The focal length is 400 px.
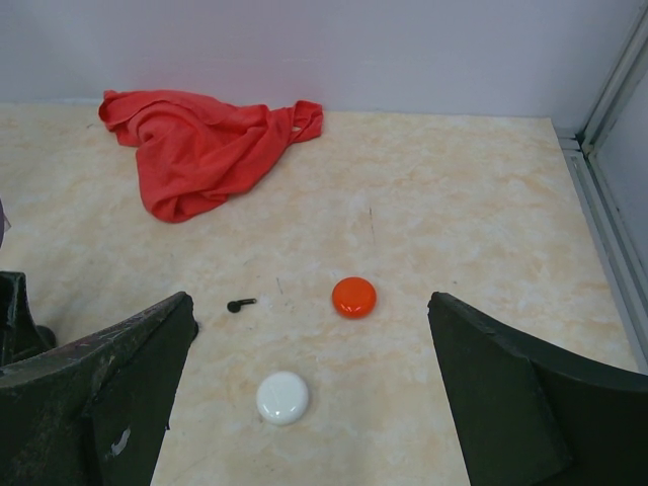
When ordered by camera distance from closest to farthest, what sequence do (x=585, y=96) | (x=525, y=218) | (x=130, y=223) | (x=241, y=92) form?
(x=525, y=218)
(x=130, y=223)
(x=585, y=96)
(x=241, y=92)

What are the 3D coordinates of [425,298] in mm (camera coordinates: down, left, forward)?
(58, -114, 446)

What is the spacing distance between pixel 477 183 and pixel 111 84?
67.4 centimetres

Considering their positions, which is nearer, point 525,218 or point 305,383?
point 305,383

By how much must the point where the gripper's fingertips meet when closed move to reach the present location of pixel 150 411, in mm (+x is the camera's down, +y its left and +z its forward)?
(26, 45, -38)

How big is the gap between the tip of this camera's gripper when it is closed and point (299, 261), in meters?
0.342

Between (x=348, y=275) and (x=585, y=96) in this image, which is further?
(x=585, y=96)

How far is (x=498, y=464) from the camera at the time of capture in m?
0.095

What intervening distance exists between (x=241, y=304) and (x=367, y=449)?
7.92 inches

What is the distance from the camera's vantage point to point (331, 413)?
0.373 m

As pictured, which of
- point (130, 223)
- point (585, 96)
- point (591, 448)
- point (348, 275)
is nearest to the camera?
point (591, 448)

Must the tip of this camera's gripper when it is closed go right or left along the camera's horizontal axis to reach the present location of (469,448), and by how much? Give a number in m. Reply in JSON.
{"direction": "right", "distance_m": 0.045}

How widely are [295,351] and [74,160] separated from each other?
0.521 meters

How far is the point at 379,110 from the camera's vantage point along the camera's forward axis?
0.687 metres

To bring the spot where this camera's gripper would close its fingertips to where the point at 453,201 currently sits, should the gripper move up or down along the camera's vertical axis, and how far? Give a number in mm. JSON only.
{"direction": "up", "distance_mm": 80}

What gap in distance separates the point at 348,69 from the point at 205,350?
1.584ft

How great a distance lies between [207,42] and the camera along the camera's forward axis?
25.20 inches

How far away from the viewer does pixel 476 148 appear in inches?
23.95

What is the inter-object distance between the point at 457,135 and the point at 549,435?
24.41 inches

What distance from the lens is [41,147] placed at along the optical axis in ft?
2.248

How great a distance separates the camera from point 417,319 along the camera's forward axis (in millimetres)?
430

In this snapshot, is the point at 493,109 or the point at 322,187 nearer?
the point at 322,187

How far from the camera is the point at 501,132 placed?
63.0 cm

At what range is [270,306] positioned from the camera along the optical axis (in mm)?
452

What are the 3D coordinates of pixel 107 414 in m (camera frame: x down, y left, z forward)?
(0.038, 0.048, 0.088)

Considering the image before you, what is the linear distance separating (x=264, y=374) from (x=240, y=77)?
0.511m

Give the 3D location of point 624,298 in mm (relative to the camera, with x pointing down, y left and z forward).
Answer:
(59, -339, 443)
